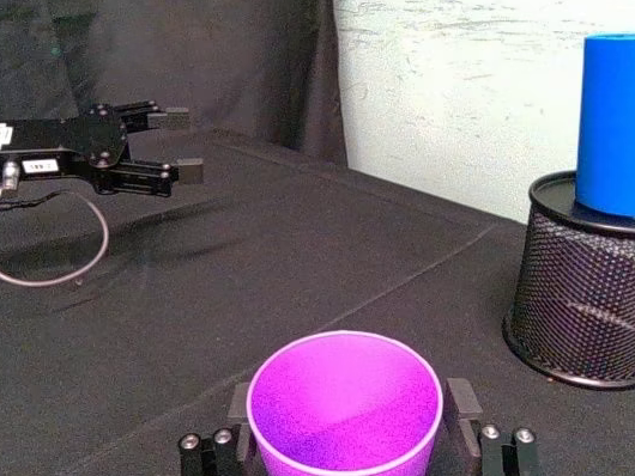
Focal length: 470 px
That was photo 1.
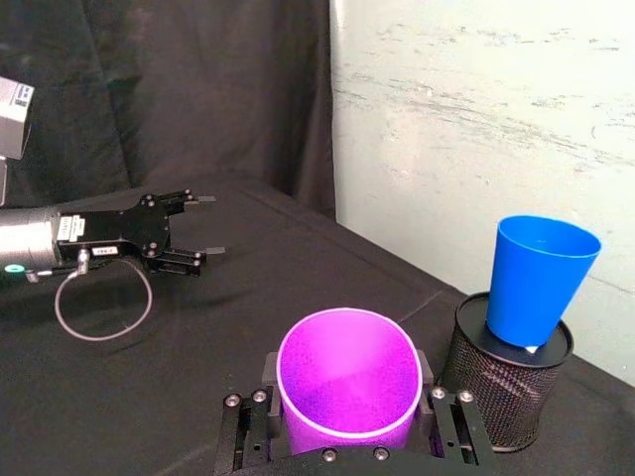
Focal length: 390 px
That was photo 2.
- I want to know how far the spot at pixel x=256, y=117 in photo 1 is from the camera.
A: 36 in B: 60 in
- A
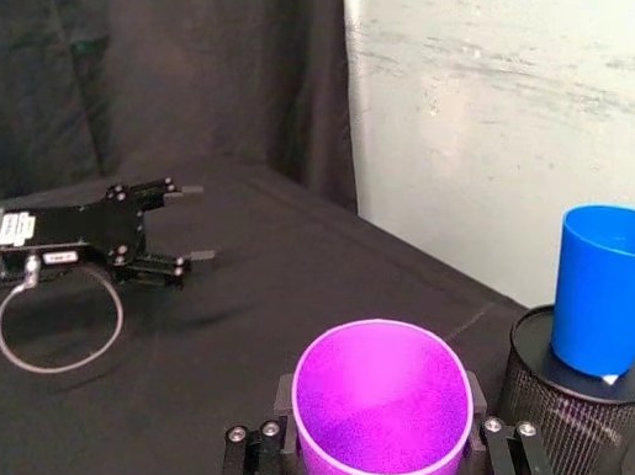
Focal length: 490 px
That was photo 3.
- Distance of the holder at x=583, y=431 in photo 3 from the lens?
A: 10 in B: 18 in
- A
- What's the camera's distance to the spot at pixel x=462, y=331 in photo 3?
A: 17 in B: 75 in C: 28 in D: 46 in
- A
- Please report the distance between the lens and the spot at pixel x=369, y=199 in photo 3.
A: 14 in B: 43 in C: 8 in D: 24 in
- B
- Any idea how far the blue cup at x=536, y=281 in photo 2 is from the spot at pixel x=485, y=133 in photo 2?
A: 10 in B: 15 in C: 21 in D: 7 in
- C
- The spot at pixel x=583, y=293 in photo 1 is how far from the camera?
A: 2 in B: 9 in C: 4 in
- B
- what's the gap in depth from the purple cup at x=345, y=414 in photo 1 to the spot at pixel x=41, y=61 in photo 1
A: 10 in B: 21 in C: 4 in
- B
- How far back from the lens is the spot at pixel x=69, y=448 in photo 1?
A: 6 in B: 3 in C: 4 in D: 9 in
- D
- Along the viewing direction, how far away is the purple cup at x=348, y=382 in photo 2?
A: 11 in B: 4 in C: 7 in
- C
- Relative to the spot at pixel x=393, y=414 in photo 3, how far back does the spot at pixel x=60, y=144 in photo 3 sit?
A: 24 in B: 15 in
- A
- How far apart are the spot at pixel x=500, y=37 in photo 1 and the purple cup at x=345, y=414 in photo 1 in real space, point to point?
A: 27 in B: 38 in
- A
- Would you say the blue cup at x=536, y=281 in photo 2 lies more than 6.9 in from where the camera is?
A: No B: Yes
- B
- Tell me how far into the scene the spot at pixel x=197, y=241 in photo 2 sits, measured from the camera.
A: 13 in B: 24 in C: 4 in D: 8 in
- B
